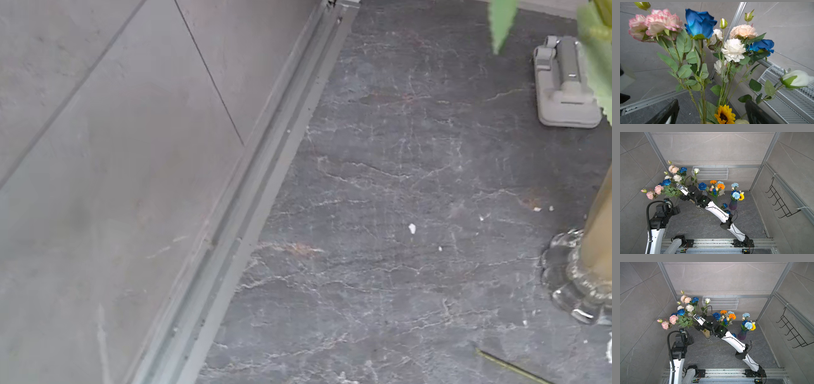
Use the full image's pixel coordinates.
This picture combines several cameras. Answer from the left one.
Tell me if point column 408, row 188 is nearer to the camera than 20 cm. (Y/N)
N

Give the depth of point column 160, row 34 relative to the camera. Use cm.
roughly 38.9 cm

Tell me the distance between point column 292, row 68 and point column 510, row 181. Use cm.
roughly 31.0 cm

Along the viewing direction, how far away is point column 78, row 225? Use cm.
roughly 36.1 cm

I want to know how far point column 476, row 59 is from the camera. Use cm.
roughly 50.6 cm

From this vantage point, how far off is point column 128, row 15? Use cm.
roughly 35.8 cm

